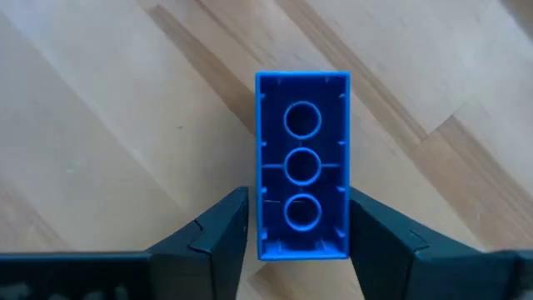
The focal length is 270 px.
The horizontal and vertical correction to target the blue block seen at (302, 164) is 1 millimeter right and 16 millimeters up.
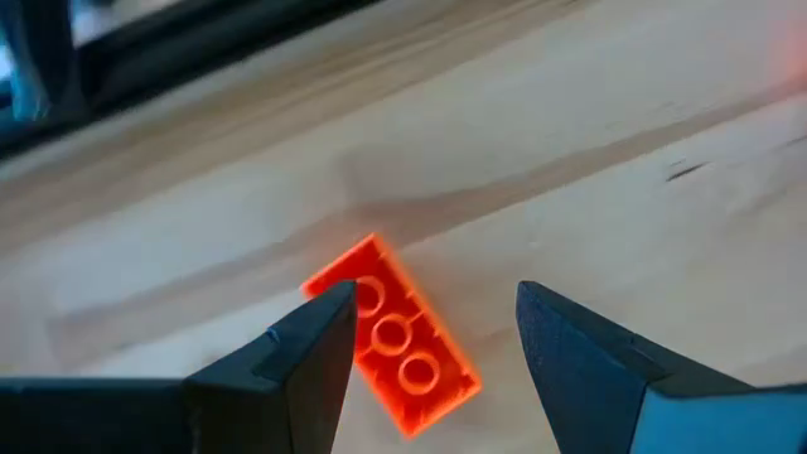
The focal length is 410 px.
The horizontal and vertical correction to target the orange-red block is 14 millimeters left and 28 millimeters down.
